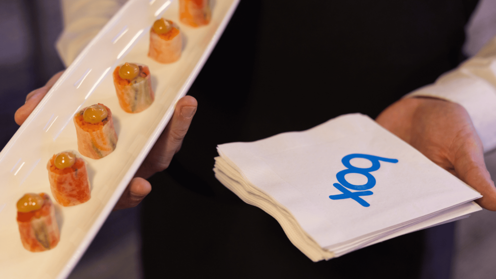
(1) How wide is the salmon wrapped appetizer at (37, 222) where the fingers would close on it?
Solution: approx. 2.1 centimeters
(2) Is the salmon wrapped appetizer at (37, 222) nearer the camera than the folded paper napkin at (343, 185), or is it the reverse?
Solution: the salmon wrapped appetizer
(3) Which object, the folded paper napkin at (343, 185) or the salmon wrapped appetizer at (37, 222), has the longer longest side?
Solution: the folded paper napkin
